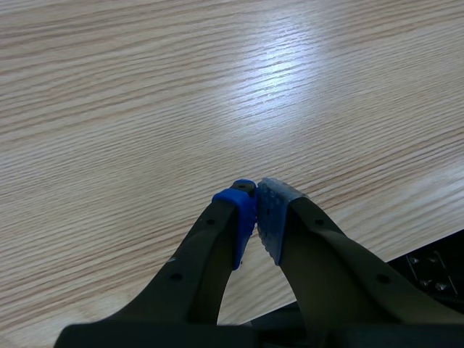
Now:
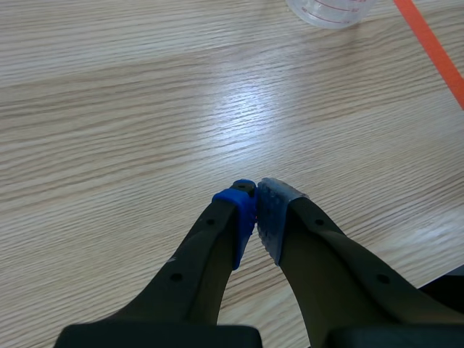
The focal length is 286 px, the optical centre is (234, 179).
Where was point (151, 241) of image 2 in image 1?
[194, 163]
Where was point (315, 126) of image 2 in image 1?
[369, 45]
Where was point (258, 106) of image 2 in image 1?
[305, 24]
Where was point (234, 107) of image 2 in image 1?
[279, 25]
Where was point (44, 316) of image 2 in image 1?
[91, 232]
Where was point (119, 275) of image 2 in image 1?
[163, 196]
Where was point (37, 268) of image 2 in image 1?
[81, 187]
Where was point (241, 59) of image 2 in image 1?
out of view
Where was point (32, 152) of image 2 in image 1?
[70, 73]
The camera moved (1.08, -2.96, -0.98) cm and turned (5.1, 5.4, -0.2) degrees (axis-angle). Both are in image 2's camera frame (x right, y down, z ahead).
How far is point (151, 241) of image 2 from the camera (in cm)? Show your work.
Same point in image 1: (194, 163)
Lens distortion: small
Without the rotation = (194, 163) rotated by (-5.1, -5.4, 0.2) degrees = (166, 188)
Shift in y = 188 − 241 = -53 px
Pixels from centre = 188 − 179 = 9 px
Depth = (focal length × move down − pixels from centre × move ahead) / shift = (286 × (-2.96) − 9 × (-0.98)) / (-53) = (-846.56 − (-8.82)) / (-53) = -837.74 / (-53) = 15.8 cm
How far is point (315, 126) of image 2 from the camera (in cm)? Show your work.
Same point in image 1: (369, 45)
Lens distortion: small
Without the rotation = (369, 45) rotated by (-5.1, -5.4, 0.2) degrees = (334, 80)
Shift in y = 80 − 126 = -46 px
Pixels from centre = 80 − 179 = -99 px
Depth = (focal length × move down − pixels from centre × move ahead) / shift = (286 × (-2.96) − (-99) × (-0.98)) / (-46) = (-846.56 − 97.02) / (-46) = -943.58 / (-46) = 20.5 cm
